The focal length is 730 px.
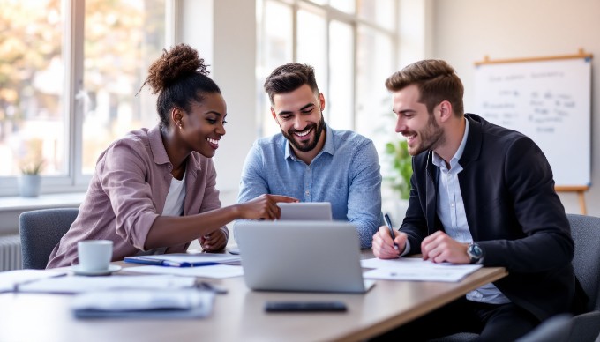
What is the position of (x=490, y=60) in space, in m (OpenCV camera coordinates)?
(1.70, -0.99, 6.47)

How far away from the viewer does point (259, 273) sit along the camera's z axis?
1.59 m

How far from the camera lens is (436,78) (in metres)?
2.32

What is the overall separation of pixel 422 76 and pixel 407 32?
4738 millimetres

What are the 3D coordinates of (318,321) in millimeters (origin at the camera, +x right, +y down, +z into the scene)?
(34, 268, 1291)

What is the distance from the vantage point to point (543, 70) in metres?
6.16

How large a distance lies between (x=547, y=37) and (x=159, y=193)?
15.8ft

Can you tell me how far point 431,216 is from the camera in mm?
2338

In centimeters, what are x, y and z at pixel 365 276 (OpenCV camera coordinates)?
(16, 26, 178)

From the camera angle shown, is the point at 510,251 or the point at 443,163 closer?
the point at 510,251

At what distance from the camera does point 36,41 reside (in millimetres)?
3555

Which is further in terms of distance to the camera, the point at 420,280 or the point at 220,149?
the point at 220,149

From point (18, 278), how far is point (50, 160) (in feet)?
6.84

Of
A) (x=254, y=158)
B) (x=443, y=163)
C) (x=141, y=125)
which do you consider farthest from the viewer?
(x=141, y=125)

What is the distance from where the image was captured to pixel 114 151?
229 centimetres

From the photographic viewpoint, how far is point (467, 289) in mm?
1638

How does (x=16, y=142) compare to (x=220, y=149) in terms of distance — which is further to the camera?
(x=220, y=149)

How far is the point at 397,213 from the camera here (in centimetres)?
636

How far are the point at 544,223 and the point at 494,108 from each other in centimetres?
450

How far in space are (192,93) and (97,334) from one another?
1454 mm

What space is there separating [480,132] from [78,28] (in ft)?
7.53

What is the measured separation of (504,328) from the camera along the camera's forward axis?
77.6 inches

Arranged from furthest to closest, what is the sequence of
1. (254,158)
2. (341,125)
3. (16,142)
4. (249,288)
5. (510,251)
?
(341,125), (16,142), (254,158), (510,251), (249,288)
